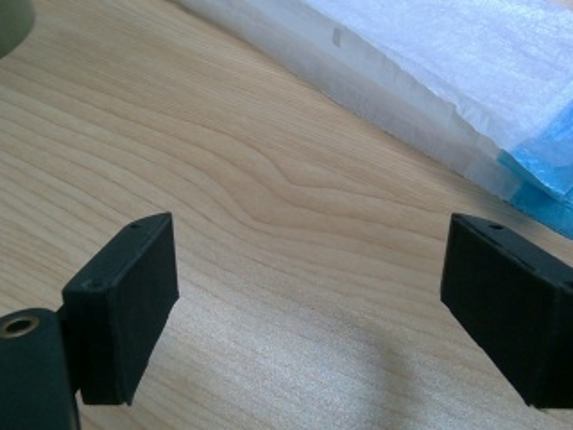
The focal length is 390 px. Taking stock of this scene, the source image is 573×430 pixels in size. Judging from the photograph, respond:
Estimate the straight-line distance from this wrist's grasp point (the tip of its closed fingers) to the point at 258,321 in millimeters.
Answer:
34

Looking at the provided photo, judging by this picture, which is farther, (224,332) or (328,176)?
(328,176)

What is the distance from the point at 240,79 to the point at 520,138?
141 millimetres

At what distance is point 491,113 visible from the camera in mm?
195

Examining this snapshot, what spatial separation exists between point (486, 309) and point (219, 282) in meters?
0.083

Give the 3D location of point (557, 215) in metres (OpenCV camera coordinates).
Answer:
(0.109, 0.000, 0.158)

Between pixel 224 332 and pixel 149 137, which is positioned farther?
pixel 149 137

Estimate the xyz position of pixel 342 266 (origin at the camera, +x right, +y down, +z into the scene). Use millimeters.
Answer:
(20, 18, 141)

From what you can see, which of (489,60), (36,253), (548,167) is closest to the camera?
(36,253)

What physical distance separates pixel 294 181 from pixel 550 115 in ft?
0.465

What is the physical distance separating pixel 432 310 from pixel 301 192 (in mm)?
67

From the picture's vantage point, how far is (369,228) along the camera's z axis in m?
0.153

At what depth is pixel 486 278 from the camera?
0.085 metres

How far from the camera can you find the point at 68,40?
232 mm

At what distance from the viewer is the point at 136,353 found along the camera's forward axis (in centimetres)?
7.3

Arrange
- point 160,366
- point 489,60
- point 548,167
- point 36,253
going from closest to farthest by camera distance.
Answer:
point 160,366 → point 36,253 → point 548,167 → point 489,60

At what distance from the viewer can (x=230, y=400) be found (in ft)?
0.363

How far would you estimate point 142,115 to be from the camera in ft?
0.622

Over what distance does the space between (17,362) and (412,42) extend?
26.4cm

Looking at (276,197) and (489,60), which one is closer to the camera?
(276,197)

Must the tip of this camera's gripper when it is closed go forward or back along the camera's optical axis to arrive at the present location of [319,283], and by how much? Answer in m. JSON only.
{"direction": "forward", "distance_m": 0.024}

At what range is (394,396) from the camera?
11.4 cm

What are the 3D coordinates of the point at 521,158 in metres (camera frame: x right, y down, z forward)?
(0.095, -0.023, 0.159)

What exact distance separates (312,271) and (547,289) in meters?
0.080

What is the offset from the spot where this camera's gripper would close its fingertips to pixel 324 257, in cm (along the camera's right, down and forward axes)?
(0.9, 0.9, 3.1)

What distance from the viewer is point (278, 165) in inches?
6.78

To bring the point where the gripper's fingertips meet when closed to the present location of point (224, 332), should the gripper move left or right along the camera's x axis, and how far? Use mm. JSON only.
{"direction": "left", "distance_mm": 25}
